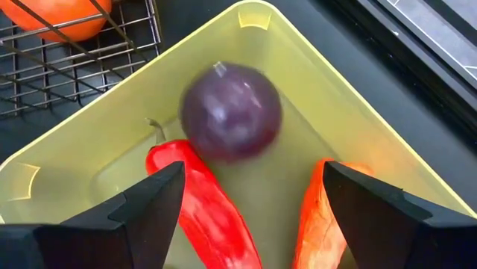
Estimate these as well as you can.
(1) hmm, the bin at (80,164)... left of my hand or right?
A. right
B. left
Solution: B
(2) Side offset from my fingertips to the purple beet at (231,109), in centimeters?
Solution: Left 1.4 cm.
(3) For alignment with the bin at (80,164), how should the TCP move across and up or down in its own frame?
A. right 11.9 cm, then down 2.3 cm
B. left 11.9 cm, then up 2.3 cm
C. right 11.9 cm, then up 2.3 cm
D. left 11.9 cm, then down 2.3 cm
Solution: D
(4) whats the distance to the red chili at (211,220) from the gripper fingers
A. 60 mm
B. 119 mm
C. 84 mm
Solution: A
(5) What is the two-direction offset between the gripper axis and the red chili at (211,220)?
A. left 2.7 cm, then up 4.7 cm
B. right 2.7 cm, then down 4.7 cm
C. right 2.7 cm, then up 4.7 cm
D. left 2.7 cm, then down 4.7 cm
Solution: D
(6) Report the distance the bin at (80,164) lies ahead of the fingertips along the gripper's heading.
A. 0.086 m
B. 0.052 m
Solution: B
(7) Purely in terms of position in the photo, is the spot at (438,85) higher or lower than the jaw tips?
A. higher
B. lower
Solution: A
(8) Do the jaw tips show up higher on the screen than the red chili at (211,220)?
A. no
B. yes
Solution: B
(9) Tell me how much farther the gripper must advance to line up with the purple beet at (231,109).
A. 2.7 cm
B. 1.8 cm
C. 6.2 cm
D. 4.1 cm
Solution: D
